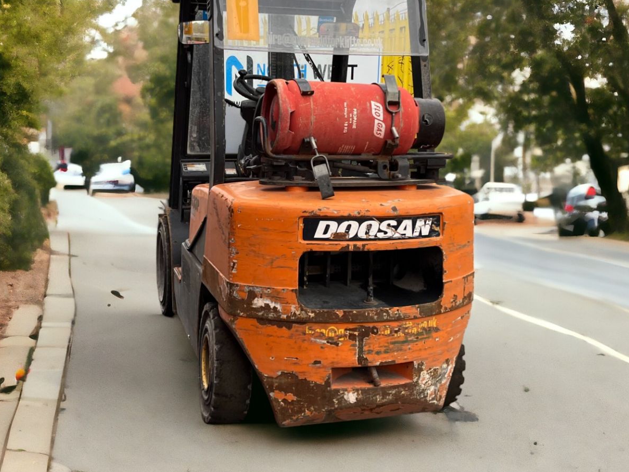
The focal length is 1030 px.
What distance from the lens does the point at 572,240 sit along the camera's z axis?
92.4 ft

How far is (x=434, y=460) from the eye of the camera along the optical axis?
6.01 m

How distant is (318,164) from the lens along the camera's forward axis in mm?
6003

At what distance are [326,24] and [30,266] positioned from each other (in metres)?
7.90

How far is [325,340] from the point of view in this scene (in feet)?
18.9

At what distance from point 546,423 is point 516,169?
68480mm

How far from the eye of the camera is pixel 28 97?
13.0 m

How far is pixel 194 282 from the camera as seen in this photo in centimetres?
721

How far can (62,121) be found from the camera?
258 ft

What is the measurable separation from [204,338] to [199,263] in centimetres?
55

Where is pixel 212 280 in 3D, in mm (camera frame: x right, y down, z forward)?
(-627, 275, 6335)

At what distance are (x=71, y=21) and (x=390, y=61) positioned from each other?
8.08 metres

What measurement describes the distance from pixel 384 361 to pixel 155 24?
169ft

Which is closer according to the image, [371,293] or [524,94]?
[371,293]

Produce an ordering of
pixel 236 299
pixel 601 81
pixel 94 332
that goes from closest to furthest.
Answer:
pixel 236 299 → pixel 94 332 → pixel 601 81

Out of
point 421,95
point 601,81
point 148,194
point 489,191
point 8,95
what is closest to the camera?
point 421,95

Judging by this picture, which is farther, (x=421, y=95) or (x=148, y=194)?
(x=148, y=194)

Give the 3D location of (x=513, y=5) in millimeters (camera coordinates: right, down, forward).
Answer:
(5208, -6020, 26707)

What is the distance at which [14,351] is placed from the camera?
8339 millimetres

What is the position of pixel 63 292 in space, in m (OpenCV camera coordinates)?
(-2.87, 0.64, 11.75)

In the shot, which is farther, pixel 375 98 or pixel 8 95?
pixel 8 95

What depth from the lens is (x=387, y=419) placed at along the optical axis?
271 inches

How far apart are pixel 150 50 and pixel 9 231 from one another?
43.6 metres
